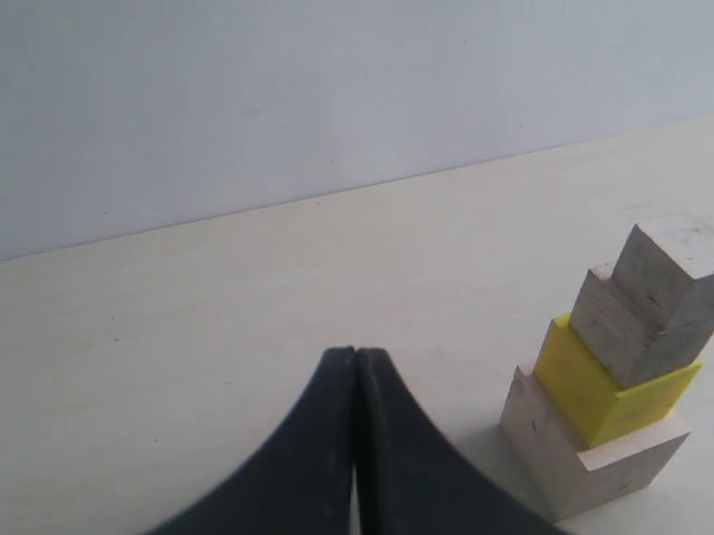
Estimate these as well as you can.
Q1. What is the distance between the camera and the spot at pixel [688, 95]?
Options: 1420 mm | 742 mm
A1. 742 mm

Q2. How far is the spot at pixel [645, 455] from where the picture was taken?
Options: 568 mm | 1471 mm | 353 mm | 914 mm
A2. 353 mm

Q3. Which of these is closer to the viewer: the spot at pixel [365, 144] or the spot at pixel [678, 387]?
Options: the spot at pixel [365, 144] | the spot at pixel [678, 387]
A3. the spot at pixel [678, 387]

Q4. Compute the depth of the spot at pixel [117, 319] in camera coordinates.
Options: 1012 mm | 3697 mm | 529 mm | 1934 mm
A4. 529 mm

